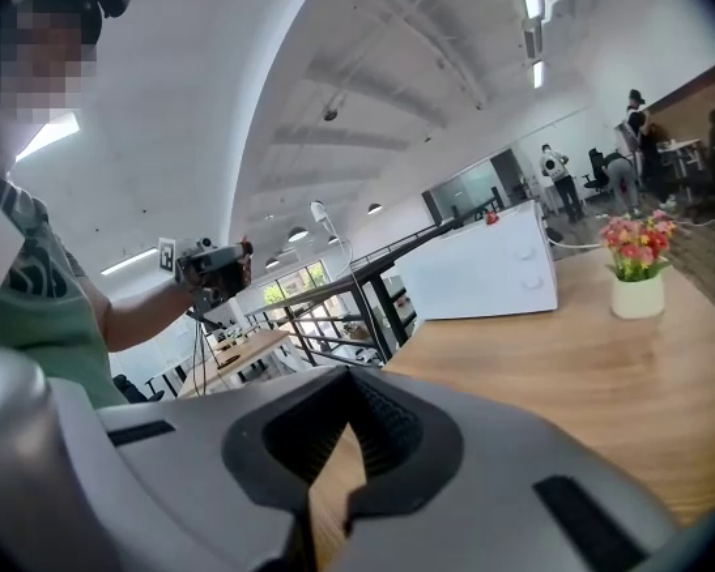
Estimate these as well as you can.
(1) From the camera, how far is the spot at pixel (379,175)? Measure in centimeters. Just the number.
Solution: 660.0
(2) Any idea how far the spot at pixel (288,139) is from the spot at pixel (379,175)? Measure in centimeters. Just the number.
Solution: 442.7
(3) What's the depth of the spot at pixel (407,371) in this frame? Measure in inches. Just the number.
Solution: 19.6
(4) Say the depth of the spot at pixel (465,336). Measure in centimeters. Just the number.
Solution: 51.4
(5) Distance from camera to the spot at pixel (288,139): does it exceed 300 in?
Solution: No
